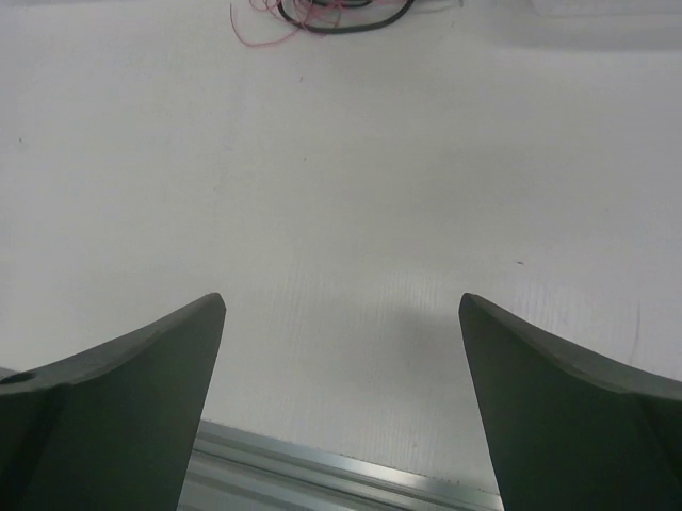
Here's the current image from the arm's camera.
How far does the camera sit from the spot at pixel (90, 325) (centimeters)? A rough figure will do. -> 44
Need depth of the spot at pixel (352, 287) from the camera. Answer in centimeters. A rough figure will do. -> 37
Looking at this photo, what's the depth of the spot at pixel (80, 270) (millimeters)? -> 456
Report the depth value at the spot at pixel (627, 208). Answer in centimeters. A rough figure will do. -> 31
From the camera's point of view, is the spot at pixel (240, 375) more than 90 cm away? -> no
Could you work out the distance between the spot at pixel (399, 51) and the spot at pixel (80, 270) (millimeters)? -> 406
